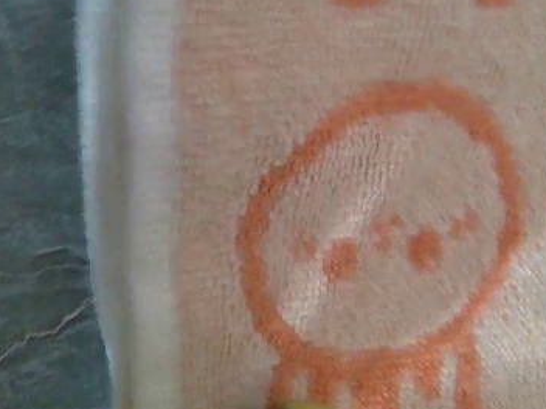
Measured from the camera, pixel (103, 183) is 8.9 cm away.
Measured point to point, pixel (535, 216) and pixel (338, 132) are 4.0 cm apart.
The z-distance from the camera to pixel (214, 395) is 9.2 cm.
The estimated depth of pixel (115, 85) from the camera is 8.4 cm.
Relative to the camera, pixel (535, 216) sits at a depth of 11.1 cm.
